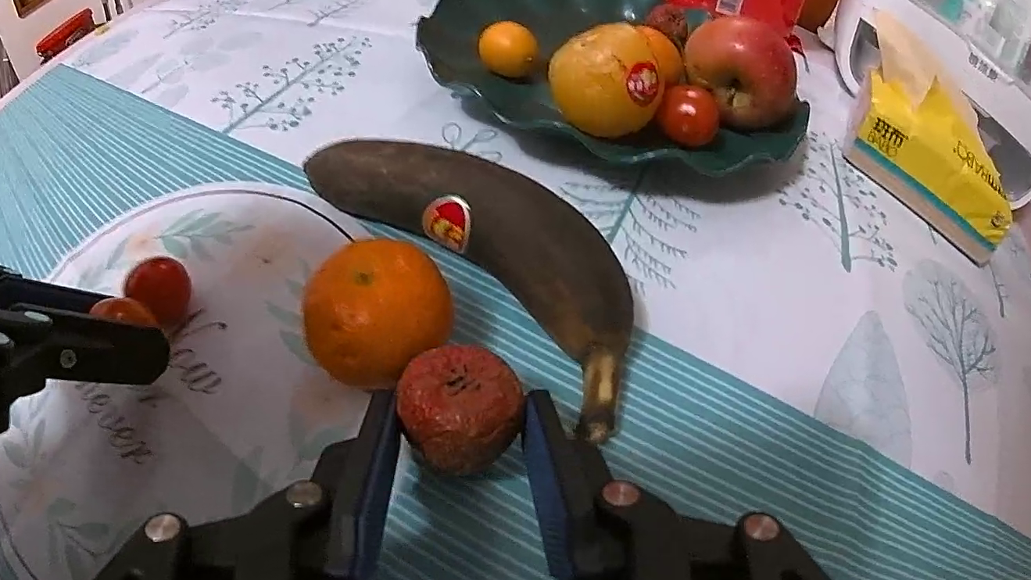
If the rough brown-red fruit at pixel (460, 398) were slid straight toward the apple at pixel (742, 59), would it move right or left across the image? right
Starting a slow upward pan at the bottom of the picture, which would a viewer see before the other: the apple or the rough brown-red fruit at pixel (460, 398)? the rough brown-red fruit
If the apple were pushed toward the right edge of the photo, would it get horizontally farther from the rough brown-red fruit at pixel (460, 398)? yes
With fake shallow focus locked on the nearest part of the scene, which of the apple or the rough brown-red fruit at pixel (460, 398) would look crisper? the rough brown-red fruit
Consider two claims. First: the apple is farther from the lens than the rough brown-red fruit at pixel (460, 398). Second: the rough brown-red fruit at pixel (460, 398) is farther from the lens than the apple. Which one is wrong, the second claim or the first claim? the second claim
